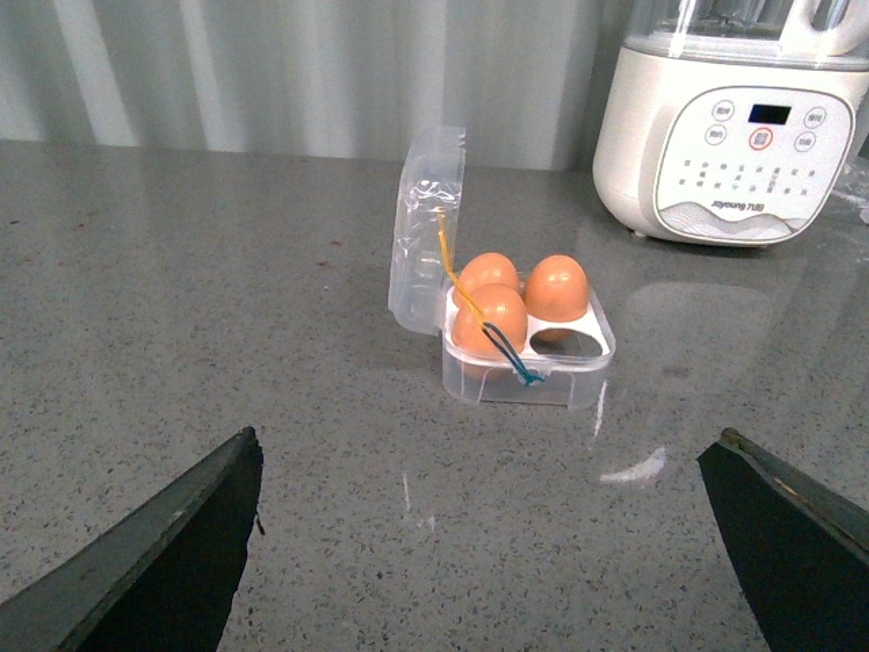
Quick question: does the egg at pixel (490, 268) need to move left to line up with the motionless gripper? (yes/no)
Yes.

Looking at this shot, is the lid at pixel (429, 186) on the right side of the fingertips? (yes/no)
No.

